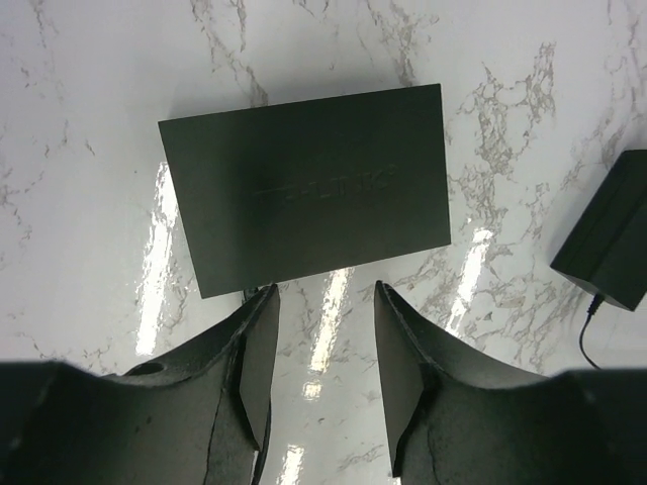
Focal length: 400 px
Q1. If you stretched a string from the spot at 14,344 straight to the spot at 456,28, how long would it be, in cm? Tell me briefly.
A1. About 33.2 cm, straight-line.

Q2. Could you work out the distance between the spot at 286,360 and the spot at 299,264, in cm? Tell me briefly.
A2. About 8.2 cm.

Q3. What's the distance from my viewpoint to the spot at 170,322, in cm? Tell me briefly.
A3. 25.1 cm or so.

Q4. Not the pixel distance, the real one: how far is the spot at 329,78 from the spot at 159,149, in cm? Tell me briefly.
A4. Looks like 10.8 cm.

Q5. Estimate the camera's range to the spot at 286,360. Measure in cm. Tell me briefly.
A5. 27.6 cm from the camera.

Q6. Report the depth value at the spot at 456,28. Measure in cm. Tell me briefly.
A6. 24.9 cm from the camera.

